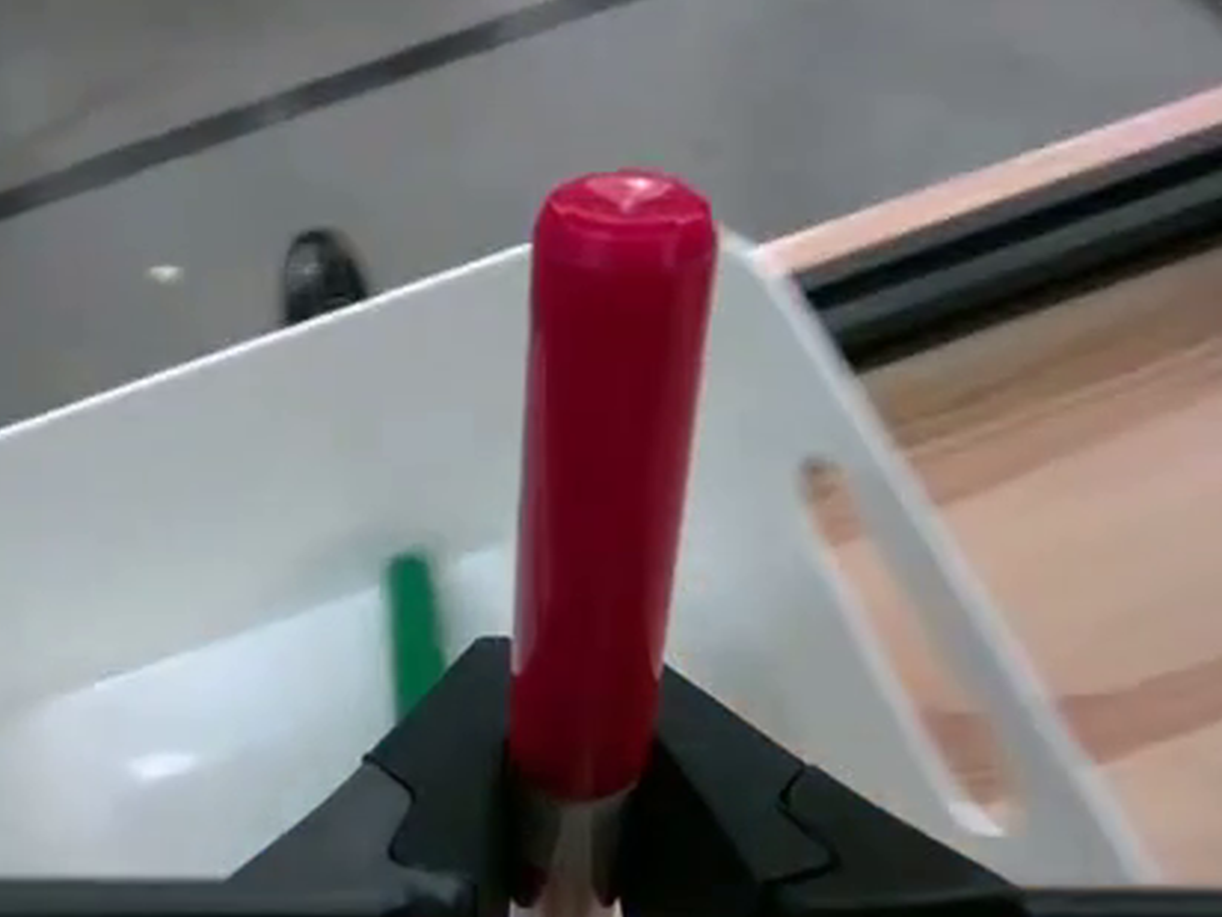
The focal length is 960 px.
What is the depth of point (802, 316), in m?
0.133
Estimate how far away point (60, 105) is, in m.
1.720
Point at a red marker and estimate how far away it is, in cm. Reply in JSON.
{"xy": [624, 232], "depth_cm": 5.2}
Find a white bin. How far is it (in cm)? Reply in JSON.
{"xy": [10, 663], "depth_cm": 19.7}
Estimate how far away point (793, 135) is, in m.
1.420
